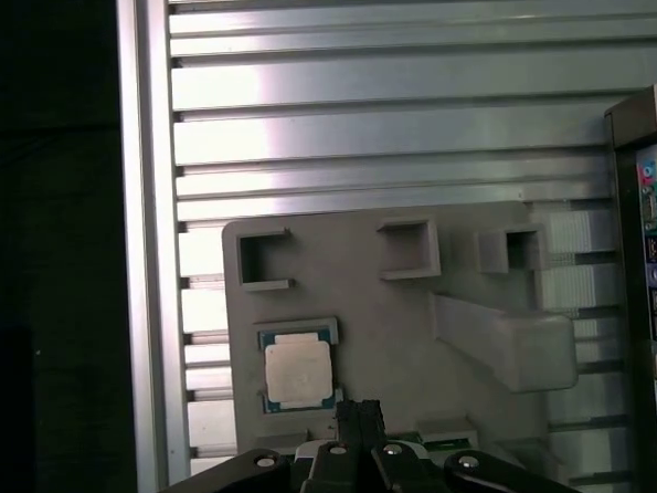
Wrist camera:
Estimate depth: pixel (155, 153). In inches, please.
Roughly 12.3 in from the viewpoint.
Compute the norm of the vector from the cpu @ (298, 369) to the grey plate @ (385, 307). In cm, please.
The distance is about 7.3 cm.
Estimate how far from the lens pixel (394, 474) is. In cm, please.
Depth: 10.1 cm.
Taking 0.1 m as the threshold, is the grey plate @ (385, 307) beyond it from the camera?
yes
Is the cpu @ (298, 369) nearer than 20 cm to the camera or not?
no
